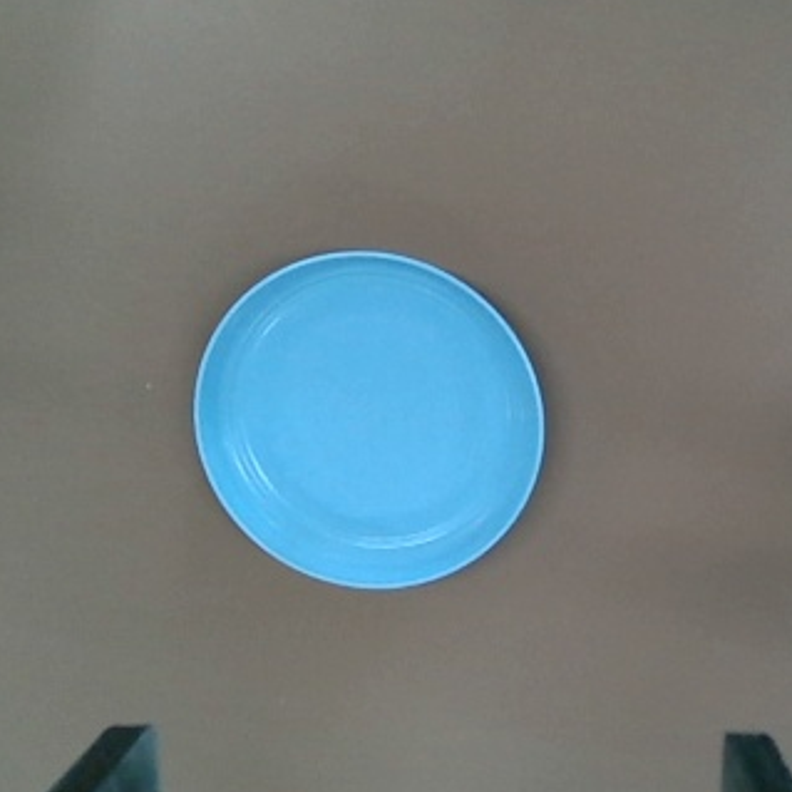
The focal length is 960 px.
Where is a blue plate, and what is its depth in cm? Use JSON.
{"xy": [371, 413], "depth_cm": 55.9}
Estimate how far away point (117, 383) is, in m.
0.57
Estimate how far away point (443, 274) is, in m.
0.52
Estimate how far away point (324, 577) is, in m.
0.57
